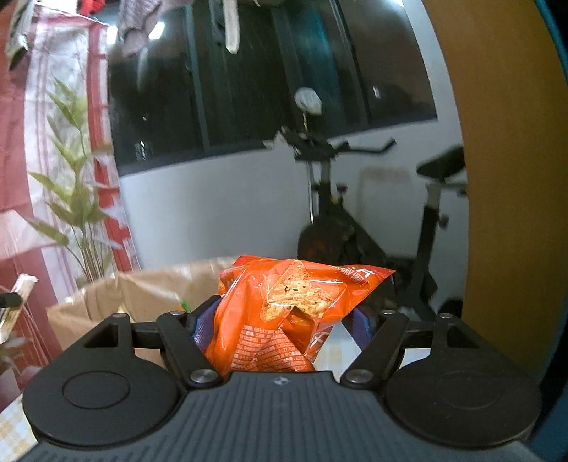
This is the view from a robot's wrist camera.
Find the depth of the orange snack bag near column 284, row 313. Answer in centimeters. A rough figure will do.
11cm.

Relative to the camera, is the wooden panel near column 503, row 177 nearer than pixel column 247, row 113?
Yes.

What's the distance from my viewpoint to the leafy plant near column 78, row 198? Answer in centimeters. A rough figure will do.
66cm.

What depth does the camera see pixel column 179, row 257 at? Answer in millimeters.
1278mm.

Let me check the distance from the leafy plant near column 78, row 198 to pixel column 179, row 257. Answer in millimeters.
671mm.

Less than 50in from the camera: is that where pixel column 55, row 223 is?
Yes.

